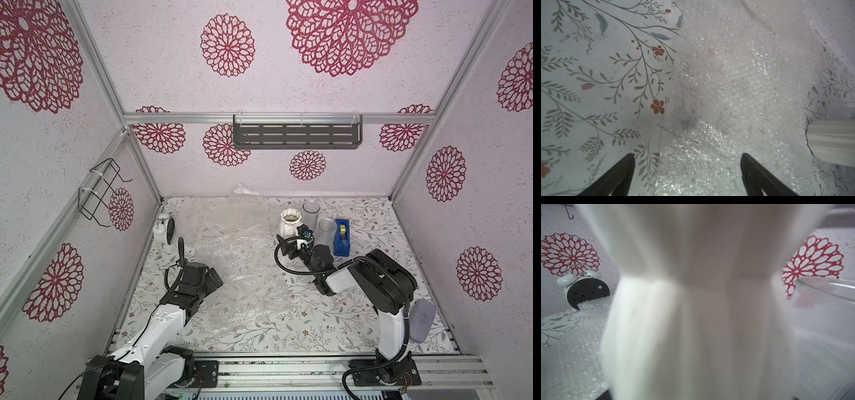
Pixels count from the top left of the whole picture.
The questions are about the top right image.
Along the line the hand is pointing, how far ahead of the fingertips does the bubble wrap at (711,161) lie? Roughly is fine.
4 cm

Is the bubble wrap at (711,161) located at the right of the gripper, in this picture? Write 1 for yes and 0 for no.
1

